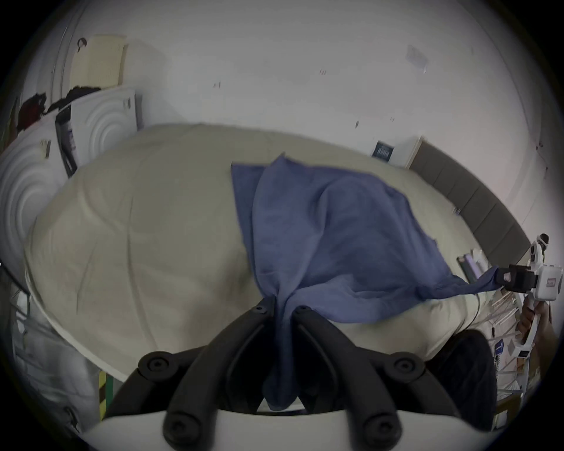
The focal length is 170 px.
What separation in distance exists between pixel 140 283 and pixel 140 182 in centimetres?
24.7

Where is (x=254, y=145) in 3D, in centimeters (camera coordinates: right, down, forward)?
(-8.7, -25.1, 47.8)

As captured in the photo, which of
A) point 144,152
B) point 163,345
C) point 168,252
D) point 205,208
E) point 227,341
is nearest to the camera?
point 227,341

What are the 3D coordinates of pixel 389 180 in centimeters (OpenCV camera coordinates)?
(38.6, -16.4, 50.8)

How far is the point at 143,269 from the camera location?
0.167 meters

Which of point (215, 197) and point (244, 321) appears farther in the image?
point (215, 197)

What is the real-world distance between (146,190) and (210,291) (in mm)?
261

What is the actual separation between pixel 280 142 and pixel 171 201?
1.374ft

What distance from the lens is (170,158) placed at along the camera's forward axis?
358 millimetres

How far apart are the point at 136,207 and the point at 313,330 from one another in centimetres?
33.6

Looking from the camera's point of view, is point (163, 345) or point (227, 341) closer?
point (227, 341)

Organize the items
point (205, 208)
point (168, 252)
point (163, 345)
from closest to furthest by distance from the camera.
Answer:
1. point (163, 345)
2. point (168, 252)
3. point (205, 208)

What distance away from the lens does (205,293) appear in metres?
0.163

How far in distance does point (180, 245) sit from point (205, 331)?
115 mm

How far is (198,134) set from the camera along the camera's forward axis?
1.636 feet

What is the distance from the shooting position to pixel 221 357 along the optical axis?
49 millimetres

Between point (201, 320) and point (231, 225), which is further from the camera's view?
point (231, 225)

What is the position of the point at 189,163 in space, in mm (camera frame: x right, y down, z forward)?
(-226, -153, 349)

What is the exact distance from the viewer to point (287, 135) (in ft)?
2.032

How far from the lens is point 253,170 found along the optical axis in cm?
32.5

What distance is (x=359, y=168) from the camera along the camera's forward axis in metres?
0.513

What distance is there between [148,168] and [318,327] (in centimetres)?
47.3

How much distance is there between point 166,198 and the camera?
10.18 inches
